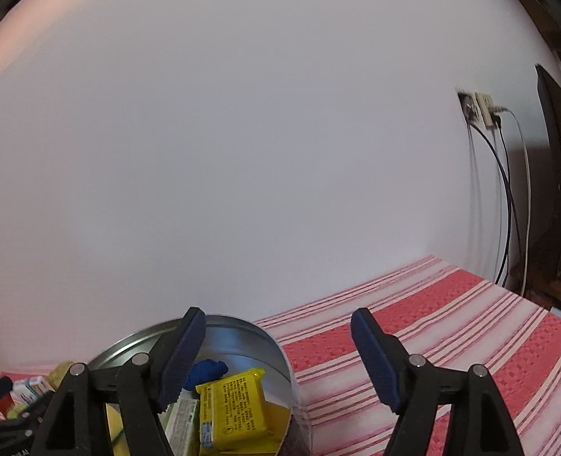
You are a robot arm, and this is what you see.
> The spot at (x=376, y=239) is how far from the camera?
37.0 centimeters.
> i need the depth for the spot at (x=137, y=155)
27.9 centimeters.
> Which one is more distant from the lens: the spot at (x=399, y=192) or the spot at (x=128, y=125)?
The spot at (x=399, y=192).
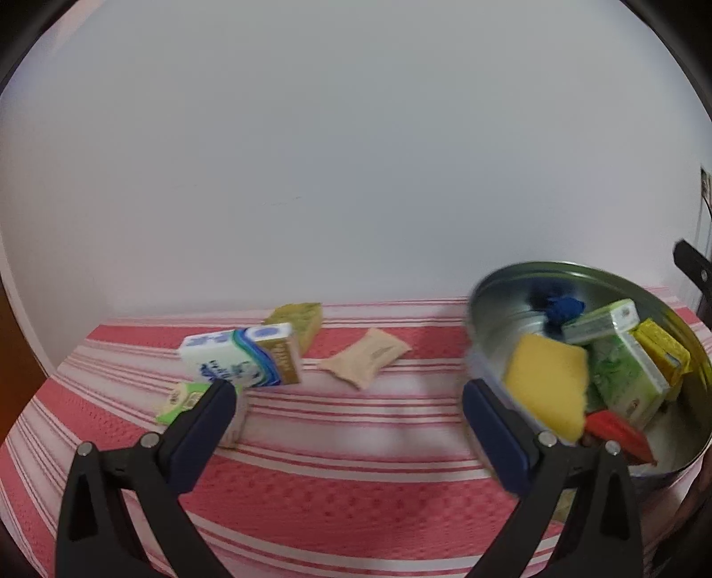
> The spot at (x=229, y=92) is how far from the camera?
22.2 centimeters.
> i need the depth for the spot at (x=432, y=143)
24.2 centimeters.
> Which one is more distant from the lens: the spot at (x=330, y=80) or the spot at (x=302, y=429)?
The spot at (x=330, y=80).
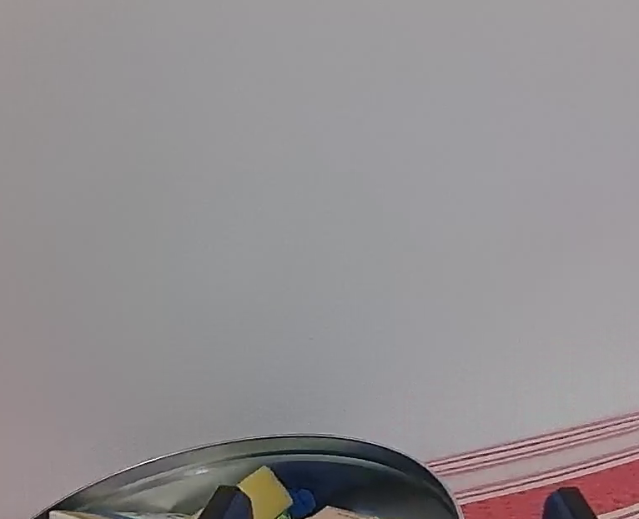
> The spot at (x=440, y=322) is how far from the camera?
41.4 centimeters.
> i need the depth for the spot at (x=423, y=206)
40.8 centimeters.
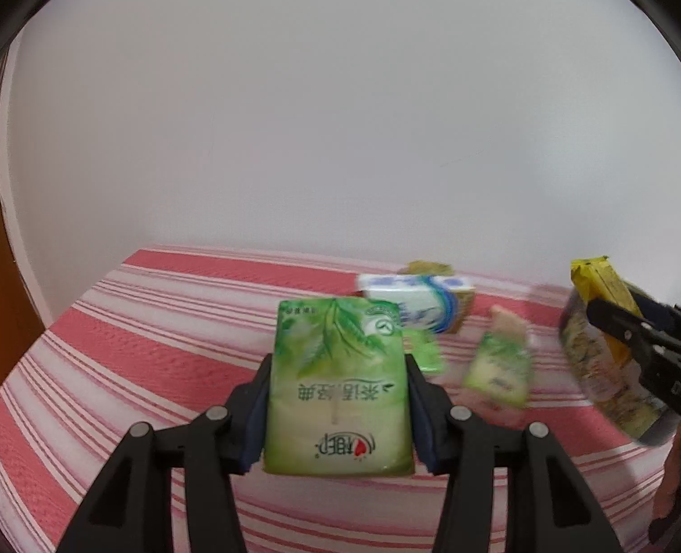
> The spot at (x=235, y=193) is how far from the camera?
36.5 centimeters.
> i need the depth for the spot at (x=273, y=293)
29.3 centimeters.
